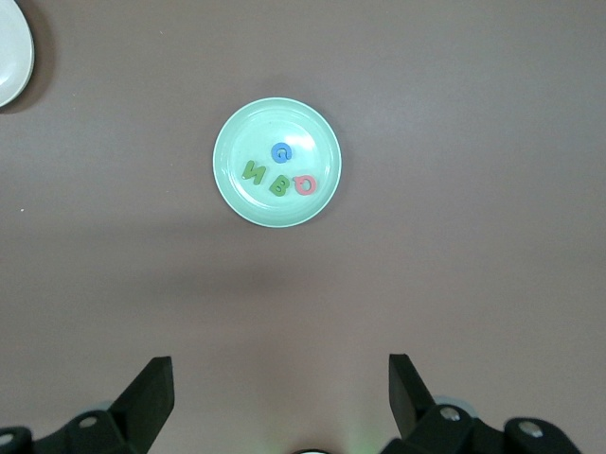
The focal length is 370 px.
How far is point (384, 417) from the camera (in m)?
0.665
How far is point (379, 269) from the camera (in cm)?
61.6
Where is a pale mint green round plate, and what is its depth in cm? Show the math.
Position in the image: (230, 189)
Edge pixels: (276, 97), (276, 227)
Size in pixels = 227 − 97 = 130 px
True size ≈ 19.9 cm
Depth = focal length × true size ÷ size in pixels = 370 × 19.9 ÷ 130 = 56.6 cm
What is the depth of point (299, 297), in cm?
62.8
